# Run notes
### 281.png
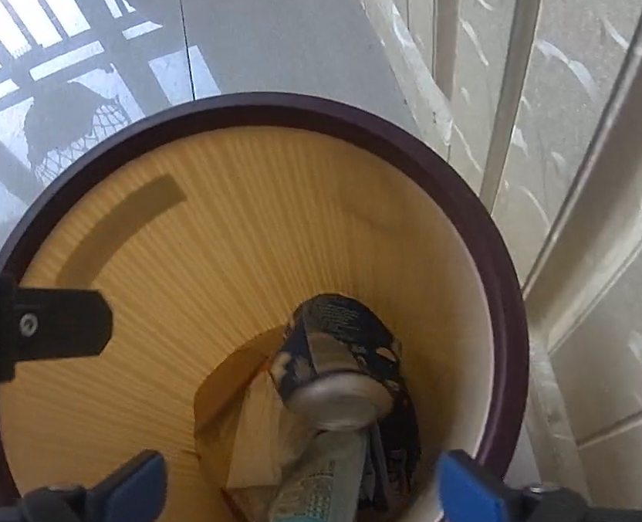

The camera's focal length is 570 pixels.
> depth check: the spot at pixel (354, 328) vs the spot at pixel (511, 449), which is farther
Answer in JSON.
{"result": "spot at pixel (354, 328)"}
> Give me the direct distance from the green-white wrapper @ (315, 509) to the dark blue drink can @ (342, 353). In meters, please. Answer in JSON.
{"result_m": 0.102}
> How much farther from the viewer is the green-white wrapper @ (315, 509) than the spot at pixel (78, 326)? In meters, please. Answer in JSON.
{"result_m": 0.193}
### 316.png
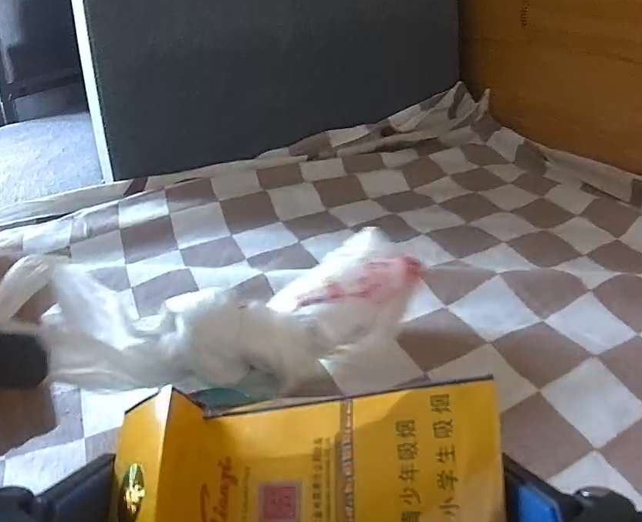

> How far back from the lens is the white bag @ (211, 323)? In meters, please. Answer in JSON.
{"result_m": 0.186}
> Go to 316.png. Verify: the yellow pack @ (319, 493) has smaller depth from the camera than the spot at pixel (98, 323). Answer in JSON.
{"result": true}
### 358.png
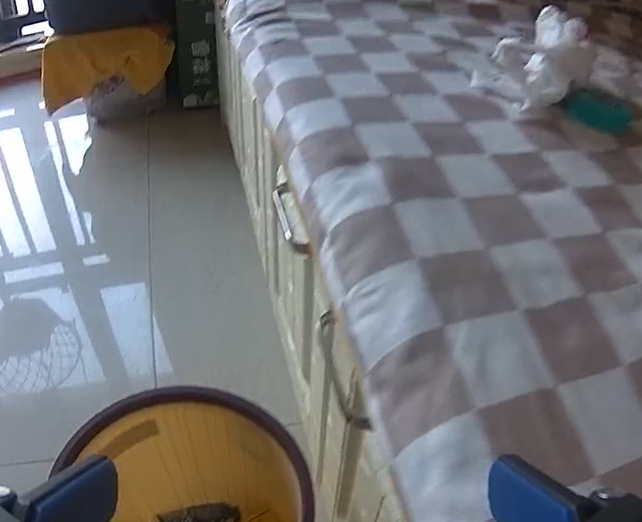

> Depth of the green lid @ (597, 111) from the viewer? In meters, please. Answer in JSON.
{"result_m": 0.376}
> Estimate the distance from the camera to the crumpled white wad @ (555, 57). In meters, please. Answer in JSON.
{"result_m": 0.368}
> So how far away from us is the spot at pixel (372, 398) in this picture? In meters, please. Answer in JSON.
{"result_m": 0.226}
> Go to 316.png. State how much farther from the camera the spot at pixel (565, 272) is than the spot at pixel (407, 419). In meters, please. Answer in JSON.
{"result_m": 0.206}
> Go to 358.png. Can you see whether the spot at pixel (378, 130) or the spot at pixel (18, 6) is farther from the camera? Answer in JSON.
{"result": "spot at pixel (18, 6)"}
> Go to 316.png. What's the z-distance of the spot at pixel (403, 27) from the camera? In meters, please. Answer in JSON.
{"result_m": 0.508}
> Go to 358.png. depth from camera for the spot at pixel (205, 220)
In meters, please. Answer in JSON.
{"result_m": 1.173}
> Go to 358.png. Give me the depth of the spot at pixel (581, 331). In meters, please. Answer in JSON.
{"result_m": 0.229}
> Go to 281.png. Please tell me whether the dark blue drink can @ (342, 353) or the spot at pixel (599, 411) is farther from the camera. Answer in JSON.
{"result": "dark blue drink can @ (342, 353)"}
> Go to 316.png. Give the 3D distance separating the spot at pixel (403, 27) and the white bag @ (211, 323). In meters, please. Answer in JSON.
{"result_m": 0.418}
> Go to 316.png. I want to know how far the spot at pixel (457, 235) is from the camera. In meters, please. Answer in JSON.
{"result_m": 0.376}
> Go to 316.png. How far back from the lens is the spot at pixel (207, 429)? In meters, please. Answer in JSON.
{"result_m": 0.118}
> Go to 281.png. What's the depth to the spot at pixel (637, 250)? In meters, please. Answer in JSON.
{"result_m": 0.175}
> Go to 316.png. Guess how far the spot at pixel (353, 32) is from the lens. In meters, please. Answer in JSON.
{"result_m": 0.490}
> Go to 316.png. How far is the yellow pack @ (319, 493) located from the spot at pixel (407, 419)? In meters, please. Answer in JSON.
{"result_m": 0.023}
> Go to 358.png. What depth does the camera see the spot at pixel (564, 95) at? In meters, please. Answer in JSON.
{"result_m": 0.380}
